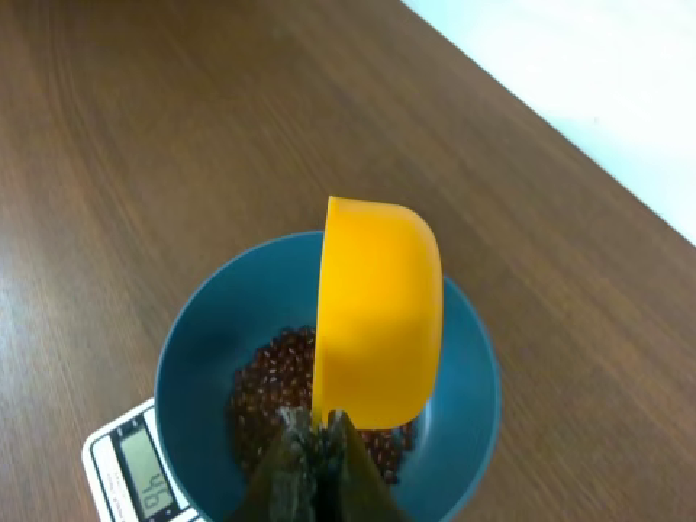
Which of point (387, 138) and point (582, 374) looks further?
point (387, 138)

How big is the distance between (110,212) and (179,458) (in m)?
0.269

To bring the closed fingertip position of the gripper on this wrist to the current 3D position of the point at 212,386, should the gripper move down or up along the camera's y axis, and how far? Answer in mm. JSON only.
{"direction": "down", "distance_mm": 38}

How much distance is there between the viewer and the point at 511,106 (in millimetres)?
493

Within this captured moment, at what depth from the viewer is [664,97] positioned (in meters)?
0.377

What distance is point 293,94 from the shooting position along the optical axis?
1.622 feet

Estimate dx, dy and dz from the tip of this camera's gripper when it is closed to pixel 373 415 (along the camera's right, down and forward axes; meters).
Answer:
(0.011, 0.001, 0.015)

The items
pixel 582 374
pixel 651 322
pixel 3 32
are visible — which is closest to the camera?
pixel 582 374

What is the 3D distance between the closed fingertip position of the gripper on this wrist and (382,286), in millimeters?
35

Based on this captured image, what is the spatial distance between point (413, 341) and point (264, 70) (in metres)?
0.479

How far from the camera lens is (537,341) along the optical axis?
0.357 meters

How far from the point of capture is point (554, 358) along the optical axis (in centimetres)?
35.0

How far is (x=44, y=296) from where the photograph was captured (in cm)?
36.1

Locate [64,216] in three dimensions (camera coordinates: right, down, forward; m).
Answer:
(-0.252, -0.039, 0.403)

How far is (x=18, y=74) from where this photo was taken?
0.502 metres

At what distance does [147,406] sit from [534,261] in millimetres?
314

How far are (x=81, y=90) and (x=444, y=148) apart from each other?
0.388 meters

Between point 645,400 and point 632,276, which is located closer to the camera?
point 645,400

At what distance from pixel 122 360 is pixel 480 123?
39.2 centimetres

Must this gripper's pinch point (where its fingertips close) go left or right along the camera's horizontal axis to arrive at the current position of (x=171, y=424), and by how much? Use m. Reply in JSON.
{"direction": "left", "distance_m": 0.081}

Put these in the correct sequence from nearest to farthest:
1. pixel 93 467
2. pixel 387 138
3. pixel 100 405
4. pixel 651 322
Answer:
1. pixel 93 467
2. pixel 100 405
3. pixel 651 322
4. pixel 387 138

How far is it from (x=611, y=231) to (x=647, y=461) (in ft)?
0.613

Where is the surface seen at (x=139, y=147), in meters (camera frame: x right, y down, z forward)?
(-0.204, -0.111, 0.449)

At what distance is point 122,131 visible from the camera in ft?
1.509

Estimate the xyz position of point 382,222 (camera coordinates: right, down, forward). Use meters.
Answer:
(0.008, -0.010, 0.120)

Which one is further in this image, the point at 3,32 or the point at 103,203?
the point at 3,32

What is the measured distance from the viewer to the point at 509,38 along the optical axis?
47.8 cm
